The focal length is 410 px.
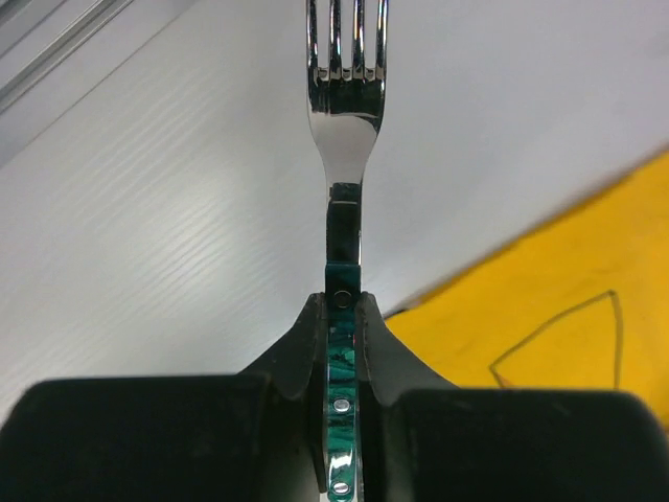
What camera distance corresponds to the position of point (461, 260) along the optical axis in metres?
0.25

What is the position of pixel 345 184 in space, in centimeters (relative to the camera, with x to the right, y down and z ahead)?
(0.2, -2.1, 12.8)

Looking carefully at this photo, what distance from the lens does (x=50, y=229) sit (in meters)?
0.21

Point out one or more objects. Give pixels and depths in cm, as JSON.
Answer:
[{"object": "steel fork", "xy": [345, 114], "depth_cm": 12.3}]

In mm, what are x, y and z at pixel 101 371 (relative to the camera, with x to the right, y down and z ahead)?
(-140, 70, 238)

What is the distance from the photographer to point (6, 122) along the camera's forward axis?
19.8 cm

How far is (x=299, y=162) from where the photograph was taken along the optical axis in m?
0.22

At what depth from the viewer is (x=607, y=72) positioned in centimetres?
22.5

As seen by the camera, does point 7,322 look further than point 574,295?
No

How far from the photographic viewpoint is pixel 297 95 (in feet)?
0.68

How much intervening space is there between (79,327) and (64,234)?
0.05 metres

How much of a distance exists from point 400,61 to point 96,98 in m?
0.15

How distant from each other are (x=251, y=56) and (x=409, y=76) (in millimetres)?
81

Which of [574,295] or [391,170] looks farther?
[574,295]

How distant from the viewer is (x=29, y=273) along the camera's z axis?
0.707 ft

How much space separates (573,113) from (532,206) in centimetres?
5.6

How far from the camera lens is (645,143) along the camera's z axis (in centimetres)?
24.1

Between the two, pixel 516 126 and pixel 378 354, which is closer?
pixel 378 354
